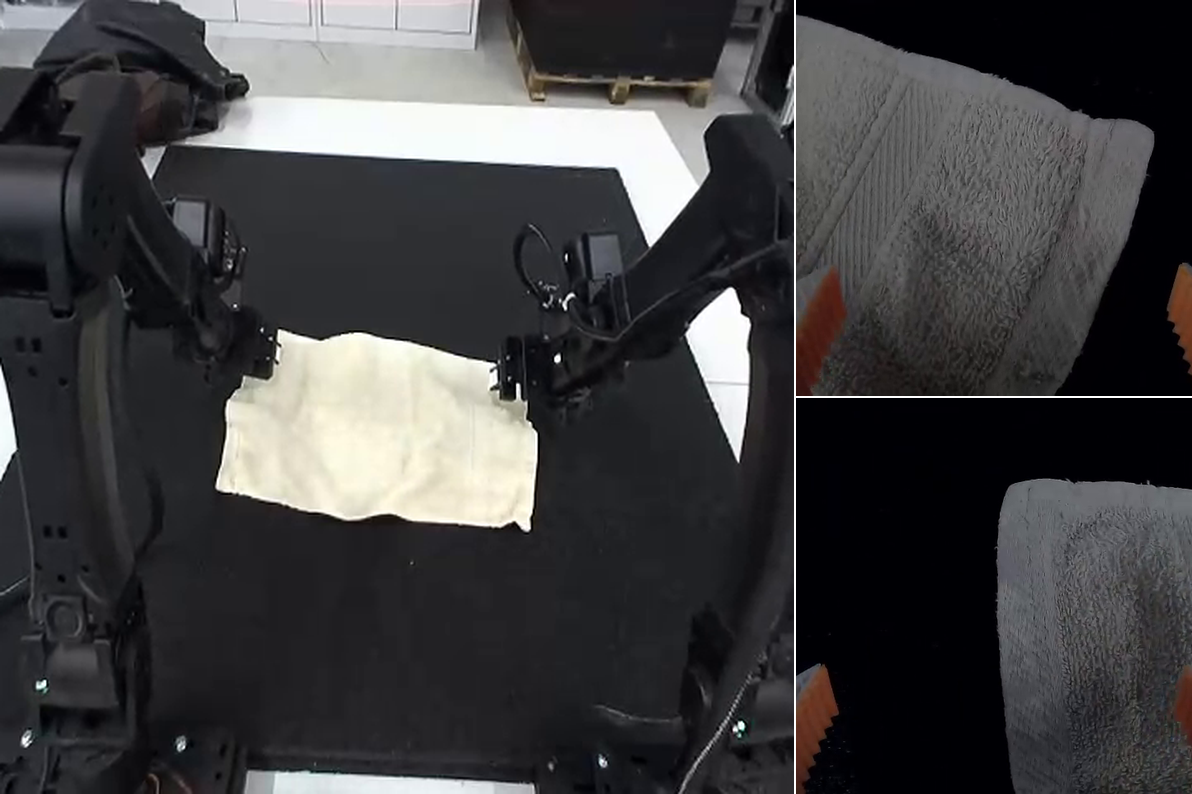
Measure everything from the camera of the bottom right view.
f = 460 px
[INFO] deeper object, pixel [1020, 515] vs pixel [1105, 774]: Pixel [1020, 515].
[INFO] measured depth of pixel [1125, 594]: 14 cm.
[INFO] 3D dist the towel at [1118, 645] to pixel [1017, 660]: 3 cm.
[INFO] lens-to-pixel [1165, 557] distance: 14 cm.
[INFO] camera-to-pixel [1017, 660] distance: 13 cm.
[INFO] the towel at [1118, 645] depth estimate: 13 cm.
[INFO] point-to-point distance pixel [1105, 774]–pixel [1165, 557]: 7 cm.
